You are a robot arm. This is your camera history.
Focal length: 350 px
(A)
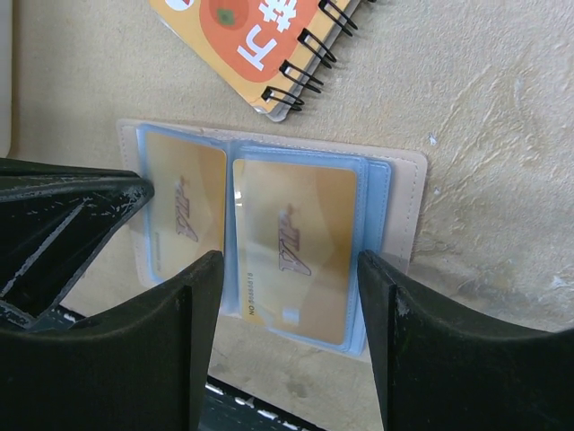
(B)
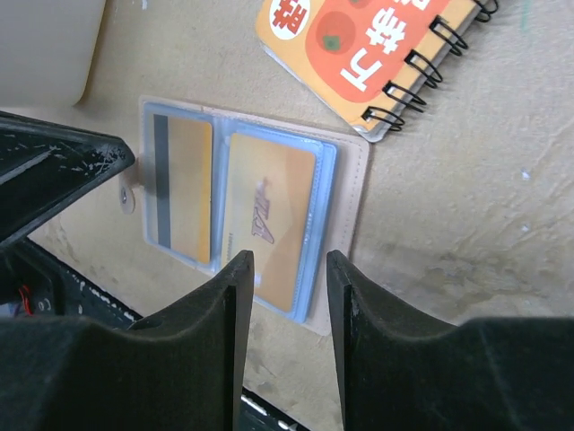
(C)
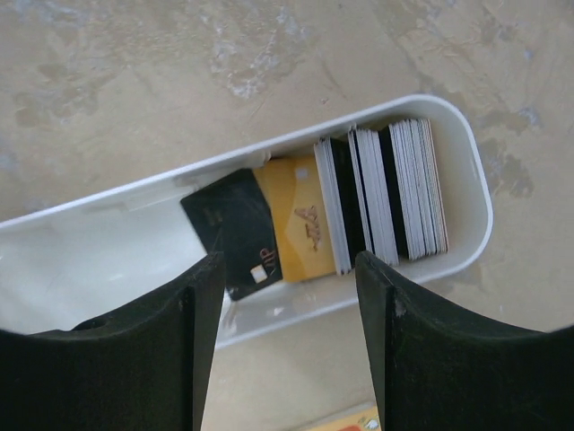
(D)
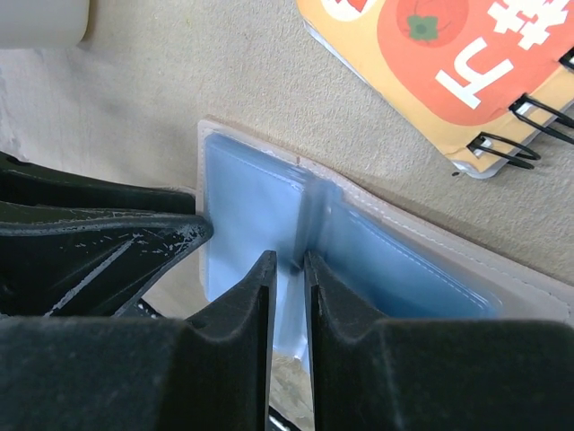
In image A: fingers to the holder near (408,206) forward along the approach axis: 12 millimeters
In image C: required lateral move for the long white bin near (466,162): right
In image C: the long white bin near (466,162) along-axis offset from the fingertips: 78 millimeters
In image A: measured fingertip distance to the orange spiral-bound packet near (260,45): 84 millimeters
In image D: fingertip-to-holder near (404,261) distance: 51 millimeters
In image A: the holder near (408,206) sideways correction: right: 48 millimeters
